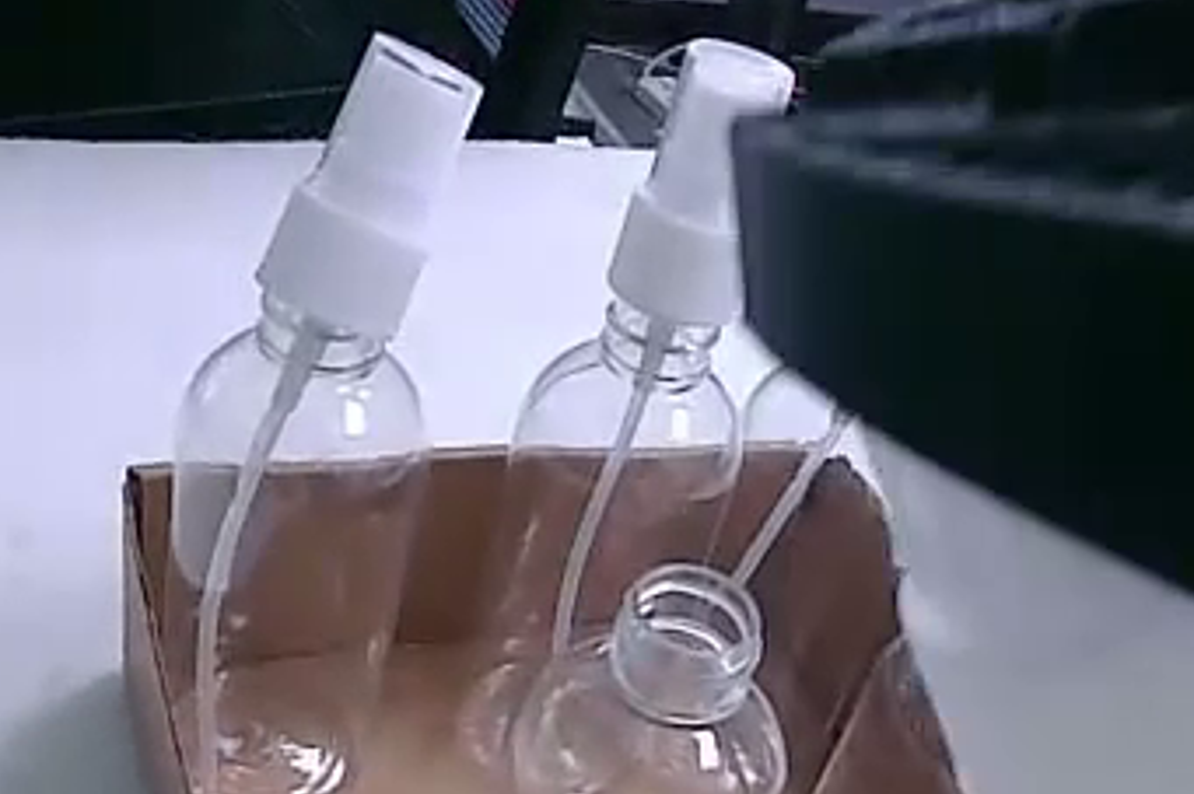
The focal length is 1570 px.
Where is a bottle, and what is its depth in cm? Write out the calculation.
Location: (295, 421)
Edge pixels: (183, 407), (426, 441)
Size in the image = sqrt((426 - 183)^2 + (441 - 407)^2) = 245 px
Actual size ≈ 4.1 cm
Distance from the camera = focal length * actual size / size in the image = 1570 * 4.1 / 245 = 26.3 cm
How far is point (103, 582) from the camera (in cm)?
36.6
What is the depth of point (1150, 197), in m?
0.063
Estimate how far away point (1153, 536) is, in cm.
6.3
